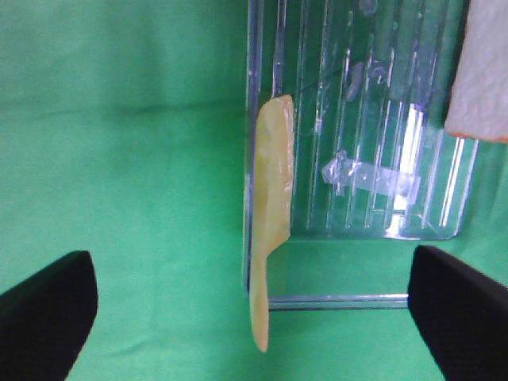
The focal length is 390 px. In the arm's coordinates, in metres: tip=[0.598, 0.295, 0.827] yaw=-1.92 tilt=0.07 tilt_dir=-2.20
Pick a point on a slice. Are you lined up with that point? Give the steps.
Slice: pixel (479, 105)
Where the gripper would land: (238, 166)
Gap right in the image: about 0.107 m
Gap up in the image: about 0.039 m
Image right, in the arm's axes = (cos(yaw), sin(yaw)) = (cos(-1.92), sin(-1.92)) = (-0.342, -0.940)
Image up, in the arm's axes = (-sin(yaw), cos(yaw)) = (0.940, -0.342)
Move = gap right * image right + gap up * image up = 0.107 * (-0.342, -0.940) + 0.039 * (0.940, -0.342) = (0.000, -0.114) m
New position = tip + move = (0.598, 0.295) + (0.000, -0.114) = (0.598, 0.181) m
Length of the move = sqrt(0.000^2 + (-0.114)^2) = 0.114 m
Lined up (within 0.02 m)? 0.114 >= 0.02, so no
